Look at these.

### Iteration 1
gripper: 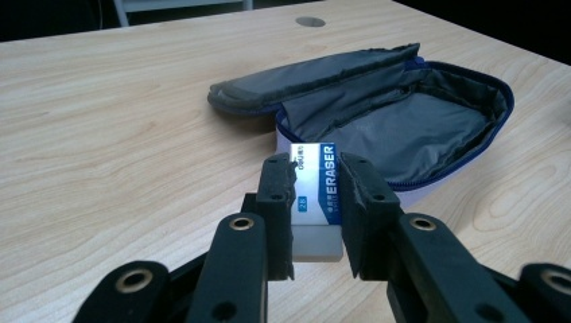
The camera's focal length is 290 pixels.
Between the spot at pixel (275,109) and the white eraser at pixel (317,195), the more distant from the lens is the spot at pixel (275,109).
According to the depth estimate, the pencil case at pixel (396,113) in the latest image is 28.5 cm from the camera.

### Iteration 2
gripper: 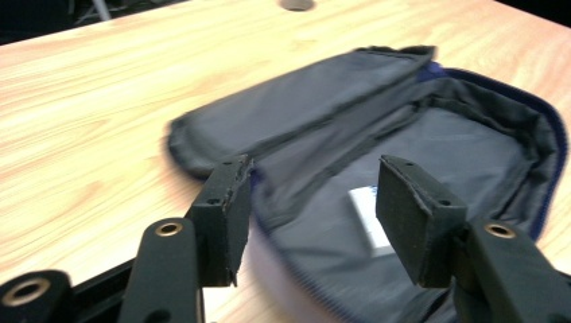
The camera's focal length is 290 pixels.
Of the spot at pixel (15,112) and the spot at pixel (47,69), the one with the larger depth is the spot at pixel (47,69).
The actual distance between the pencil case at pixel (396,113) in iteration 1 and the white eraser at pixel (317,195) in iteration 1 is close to 21.4 cm.
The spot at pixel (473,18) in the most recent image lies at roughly 38.5 cm from the camera.
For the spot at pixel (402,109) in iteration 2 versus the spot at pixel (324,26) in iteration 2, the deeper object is the spot at pixel (324,26) in iteration 2.
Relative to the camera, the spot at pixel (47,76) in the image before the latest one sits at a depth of 30.3 cm.
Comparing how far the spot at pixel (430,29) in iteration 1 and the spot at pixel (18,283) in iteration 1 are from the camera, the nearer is the spot at pixel (18,283) in iteration 1.
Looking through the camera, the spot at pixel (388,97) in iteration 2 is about 21.9 cm away.
